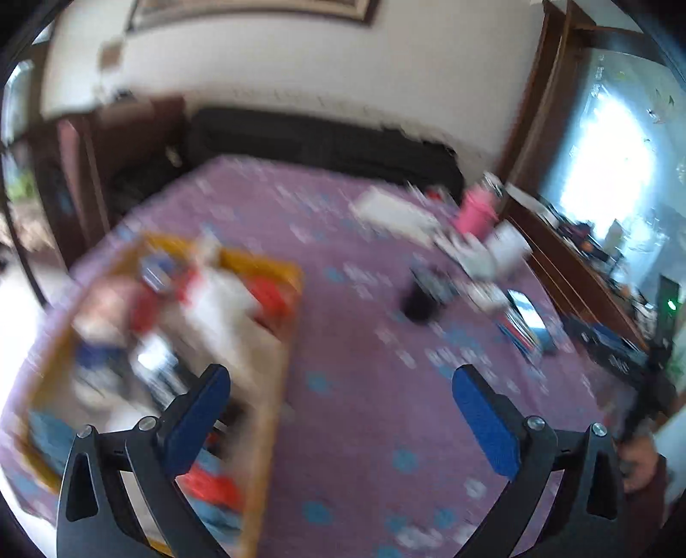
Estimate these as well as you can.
the spot at pixel (467, 154) camera depth	1.582 m
camera depth of the spot at pixel (305, 433)	0.208 m
range the spot at pixel (467, 154) to the spot at pixel (298, 368)	1.950 m
